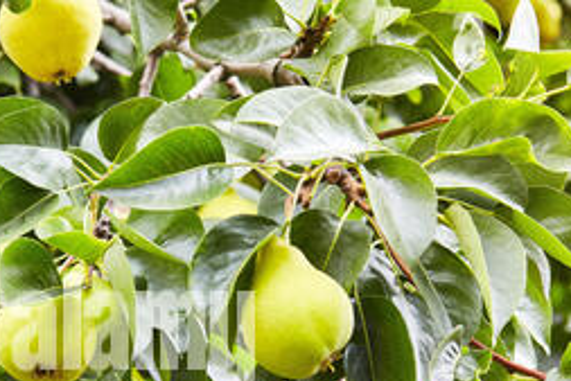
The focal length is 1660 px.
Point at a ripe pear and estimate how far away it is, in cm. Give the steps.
Position in the image: (294, 314)
Endpoints: (278, 240), (308, 377)
Span in the image = √((308 - 278)² + (377 - 240)²) = 140 px
Real span ≈ 8.4 cm
Distance = focal length × real span / span in the image = 1660 × 8.4 / 140 = 99.6 cm
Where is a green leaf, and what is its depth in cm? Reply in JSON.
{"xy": [380, 366], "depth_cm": 103.1}
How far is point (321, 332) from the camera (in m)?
0.98
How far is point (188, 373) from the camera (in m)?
1.05
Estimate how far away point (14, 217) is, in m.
1.06
